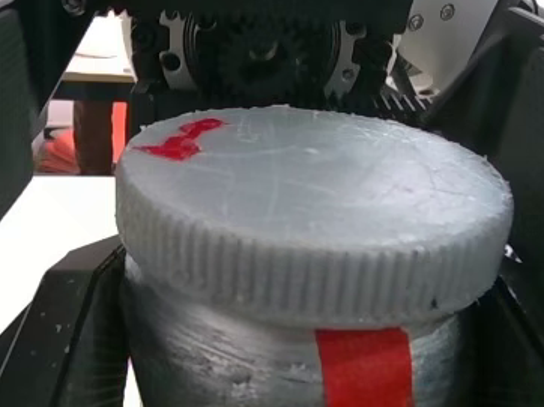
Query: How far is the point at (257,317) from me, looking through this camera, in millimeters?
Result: Its depth is about 63mm.
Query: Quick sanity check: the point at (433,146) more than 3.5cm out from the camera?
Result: Yes
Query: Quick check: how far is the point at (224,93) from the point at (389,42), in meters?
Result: 0.034m or so.
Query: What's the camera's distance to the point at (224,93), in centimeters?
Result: Close to 12.0cm.
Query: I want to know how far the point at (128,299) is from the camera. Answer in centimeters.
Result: Around 7.7cm.
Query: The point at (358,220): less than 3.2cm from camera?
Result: No
